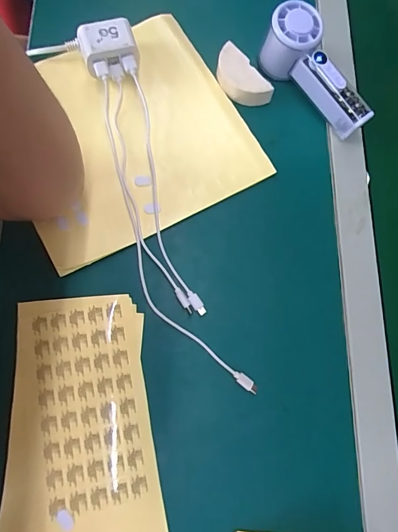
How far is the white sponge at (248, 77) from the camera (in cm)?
40.9
